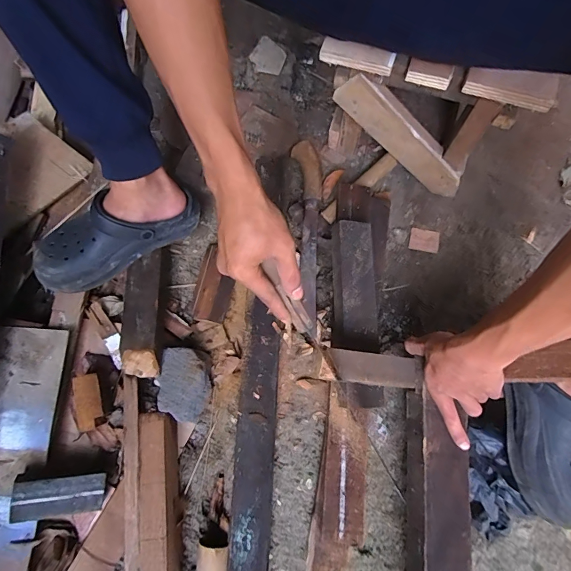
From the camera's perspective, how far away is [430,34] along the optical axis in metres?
0.394

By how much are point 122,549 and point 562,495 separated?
2.012 feet

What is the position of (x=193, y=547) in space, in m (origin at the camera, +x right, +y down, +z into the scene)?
(-0.146, 0.416, 0.581)

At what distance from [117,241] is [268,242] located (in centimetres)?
32.7

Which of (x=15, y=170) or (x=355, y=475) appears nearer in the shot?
(x=355, y=475)

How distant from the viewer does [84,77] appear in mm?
447

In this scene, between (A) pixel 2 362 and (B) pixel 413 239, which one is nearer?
(A) pixel 2 362

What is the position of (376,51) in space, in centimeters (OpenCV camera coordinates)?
(12.3, -31.8, 49.9)

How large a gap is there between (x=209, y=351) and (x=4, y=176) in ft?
1.458

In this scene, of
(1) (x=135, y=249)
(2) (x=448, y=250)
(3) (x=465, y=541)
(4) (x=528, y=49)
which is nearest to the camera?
(4) (x=528, y=49)

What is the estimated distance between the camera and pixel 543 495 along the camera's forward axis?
0.451 m

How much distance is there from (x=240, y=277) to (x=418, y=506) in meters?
0.353

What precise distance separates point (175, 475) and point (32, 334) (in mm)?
325

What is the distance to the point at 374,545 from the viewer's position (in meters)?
0.565

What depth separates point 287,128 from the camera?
0.763 m

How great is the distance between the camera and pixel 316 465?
1.956 ft

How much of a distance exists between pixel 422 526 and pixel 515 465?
0.514ft

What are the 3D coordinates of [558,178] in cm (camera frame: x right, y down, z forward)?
(55.3, -21.6, 74.3)

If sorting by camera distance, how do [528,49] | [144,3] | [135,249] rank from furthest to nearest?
[135,249] > [528,49] > [144,3]

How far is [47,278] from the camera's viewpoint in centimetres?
55.6

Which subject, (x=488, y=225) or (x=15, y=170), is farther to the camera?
(x=488, y=225)

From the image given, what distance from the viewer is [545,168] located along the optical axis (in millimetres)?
750

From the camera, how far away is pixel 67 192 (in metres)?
0.686
